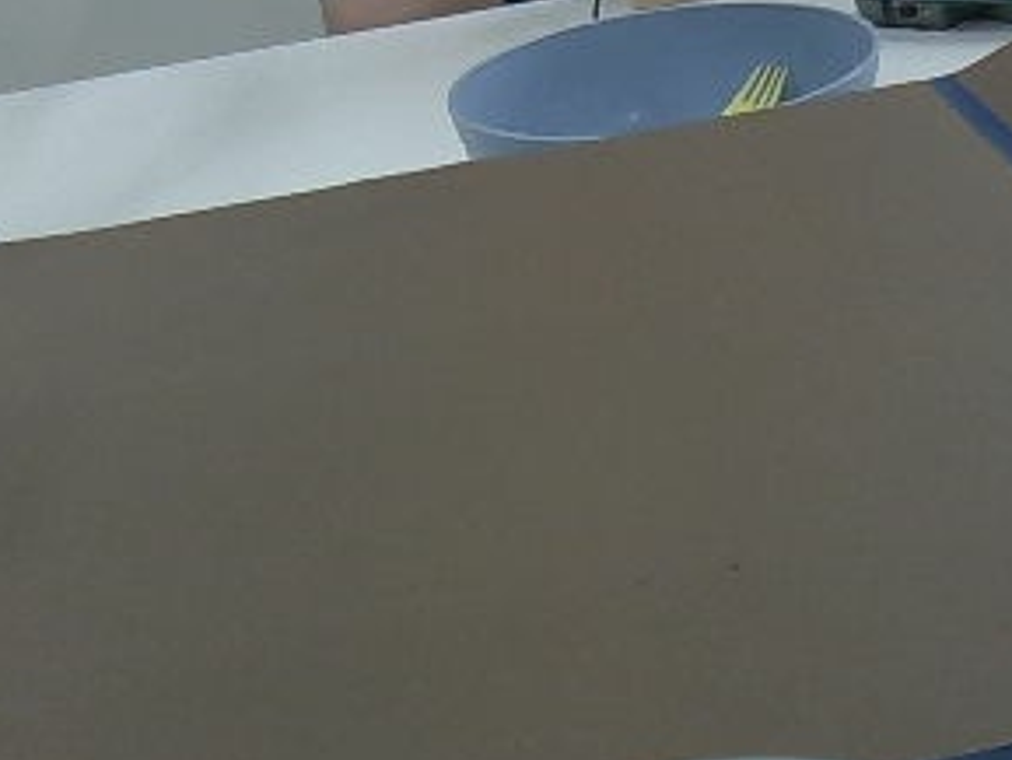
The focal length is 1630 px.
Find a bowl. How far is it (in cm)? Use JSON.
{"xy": [635, 71], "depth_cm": 80.7}
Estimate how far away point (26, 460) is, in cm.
46.8
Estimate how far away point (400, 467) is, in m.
0.433
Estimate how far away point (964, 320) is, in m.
0.462
